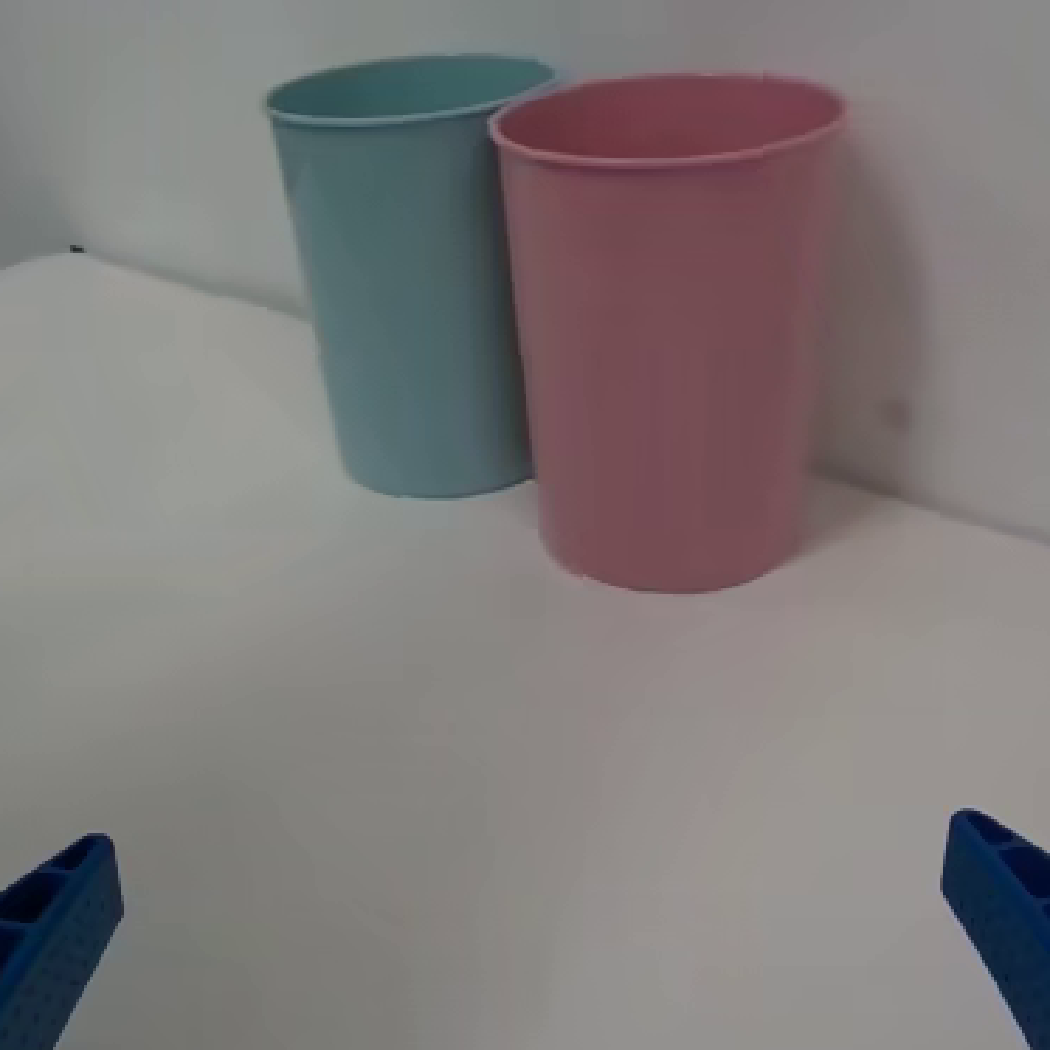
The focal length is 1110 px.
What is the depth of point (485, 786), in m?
0.466
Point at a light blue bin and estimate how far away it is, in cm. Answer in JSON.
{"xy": [412, 274], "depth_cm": 57.9}
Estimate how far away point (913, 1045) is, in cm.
35.5
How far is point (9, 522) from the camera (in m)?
0.676
